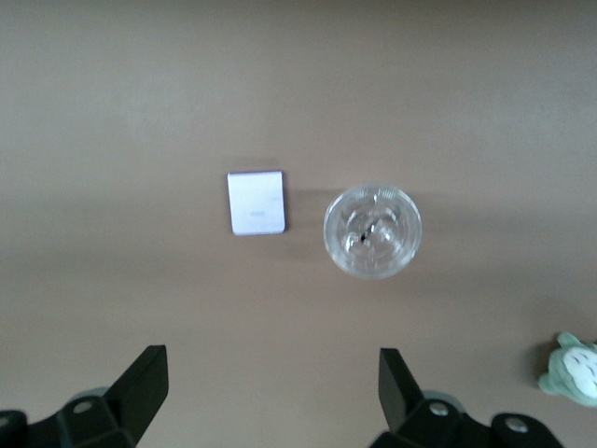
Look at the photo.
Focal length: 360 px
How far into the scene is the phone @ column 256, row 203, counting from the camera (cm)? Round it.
51cm.
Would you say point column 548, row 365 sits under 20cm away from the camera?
No.
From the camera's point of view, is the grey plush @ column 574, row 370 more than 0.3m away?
Yes.
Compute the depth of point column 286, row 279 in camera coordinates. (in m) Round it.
0.54m.
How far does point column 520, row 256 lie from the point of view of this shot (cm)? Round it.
50cm.
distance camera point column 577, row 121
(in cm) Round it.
46cm.
